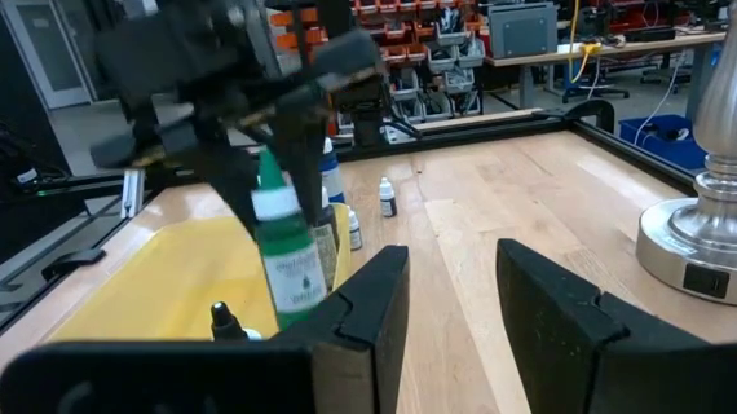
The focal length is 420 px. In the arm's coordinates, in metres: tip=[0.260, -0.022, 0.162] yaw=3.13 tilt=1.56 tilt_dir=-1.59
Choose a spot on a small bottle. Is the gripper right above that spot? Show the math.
Small bottle: pixel (286, 241)
Spot straight below the gripper: below the image
Error right in the image ≈ -0.091 m
Error up in the image ≈ 0.120 m
Image right, in the arm's axes = (cos(yaw), sin(yaw)) = (cos(3.13), sin(3.13)) = (-1.000, 0.012)
Image up, in the arm's axes = (-sin(yaw), cos(yaw)) = (-0.012, -1.000)
Move = error right × image right + error up × image up = -0.091 × (-1.000, 0.012) + 0.120 × (-0.012, -1.000) = (0.090, -0.121) m
New position = tip + move = (0.260, -0.022) + (0.090, -0.121) = (0.350, -0.143) m
Distance to move = √(0.090² + (-0.121)²) = 0.151 m
Lined up (within 0.02 m)? 0.151 ≥ 0.02, so no
